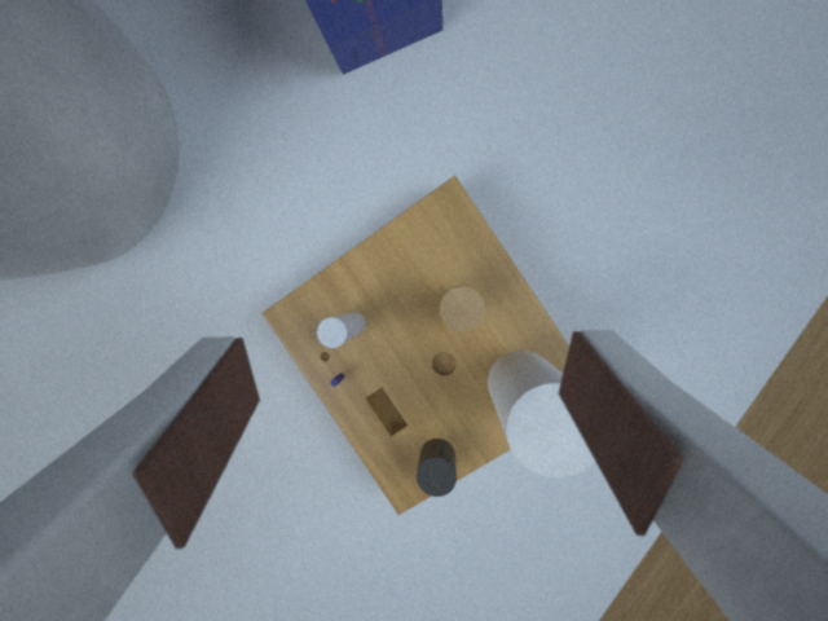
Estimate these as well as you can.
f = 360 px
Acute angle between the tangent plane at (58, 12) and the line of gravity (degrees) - 4 deg
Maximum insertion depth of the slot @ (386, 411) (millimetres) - 11 mm
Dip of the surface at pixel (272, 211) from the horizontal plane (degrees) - 0 deg
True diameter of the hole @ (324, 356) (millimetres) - 5 mm
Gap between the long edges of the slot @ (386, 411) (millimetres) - 11 mm
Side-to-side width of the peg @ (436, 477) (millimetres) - 19 mm
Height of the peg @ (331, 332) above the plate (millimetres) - 35 mm
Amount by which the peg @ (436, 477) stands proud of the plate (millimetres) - 22 mm
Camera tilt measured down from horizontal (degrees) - 83 deg
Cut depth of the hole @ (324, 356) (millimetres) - 3 mm
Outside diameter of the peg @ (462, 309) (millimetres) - 19 mm
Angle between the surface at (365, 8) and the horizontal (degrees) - 90 deg
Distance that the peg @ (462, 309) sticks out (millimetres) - 31 mm
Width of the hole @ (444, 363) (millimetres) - 13 mm
